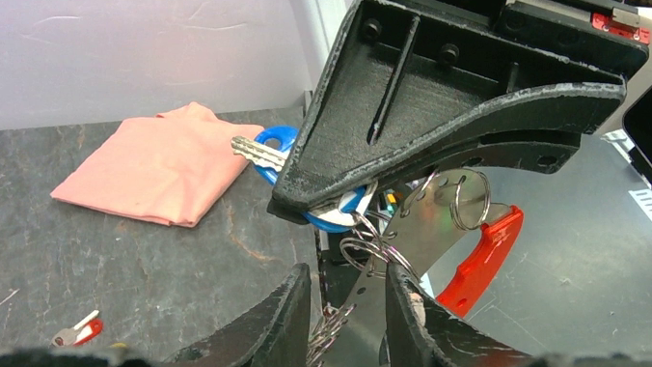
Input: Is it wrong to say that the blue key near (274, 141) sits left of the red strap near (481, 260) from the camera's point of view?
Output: No
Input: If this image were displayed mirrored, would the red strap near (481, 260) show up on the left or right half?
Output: Left
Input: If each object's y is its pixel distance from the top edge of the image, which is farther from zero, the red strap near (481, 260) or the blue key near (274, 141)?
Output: The red strap
